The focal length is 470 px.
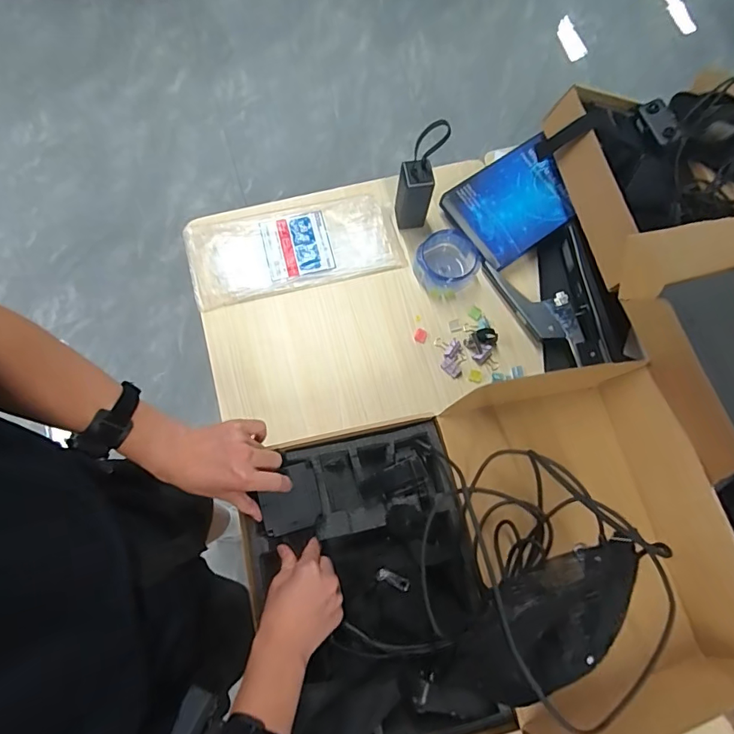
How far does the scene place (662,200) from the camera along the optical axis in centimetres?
80.8

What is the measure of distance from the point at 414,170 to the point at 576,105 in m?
0.303

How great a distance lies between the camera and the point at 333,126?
1.704 m

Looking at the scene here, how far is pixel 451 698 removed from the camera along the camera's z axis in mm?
493

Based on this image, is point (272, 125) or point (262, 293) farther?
point (272, 125)

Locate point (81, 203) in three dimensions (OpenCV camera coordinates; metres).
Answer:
(-1.038, -0.592, 1.697)

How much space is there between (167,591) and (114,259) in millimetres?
1430

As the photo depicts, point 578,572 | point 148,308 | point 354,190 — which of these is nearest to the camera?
point 578,572

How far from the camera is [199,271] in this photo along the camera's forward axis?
0.831 meters

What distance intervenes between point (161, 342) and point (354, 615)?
4.010ft

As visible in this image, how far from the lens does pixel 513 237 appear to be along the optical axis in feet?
2.737

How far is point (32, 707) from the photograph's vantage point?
281 millimetres

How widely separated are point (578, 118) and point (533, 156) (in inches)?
4.09

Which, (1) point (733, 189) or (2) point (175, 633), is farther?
(1) point (733, 189)

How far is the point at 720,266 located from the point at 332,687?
0.803m

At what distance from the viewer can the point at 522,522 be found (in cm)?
55.5

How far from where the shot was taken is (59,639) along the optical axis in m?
0.320

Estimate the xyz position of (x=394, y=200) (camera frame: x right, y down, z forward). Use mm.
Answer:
(51, -314, 884)

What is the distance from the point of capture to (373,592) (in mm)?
557

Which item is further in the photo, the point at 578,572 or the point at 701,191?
the point at 701,191

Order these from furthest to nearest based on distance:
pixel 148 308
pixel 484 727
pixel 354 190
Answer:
pixel 148 308 → pixel 354 190 → pixel 484 727

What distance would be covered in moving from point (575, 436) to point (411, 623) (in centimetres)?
31.7

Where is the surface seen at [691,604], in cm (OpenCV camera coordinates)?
(40.5, 29.6, 58.3)
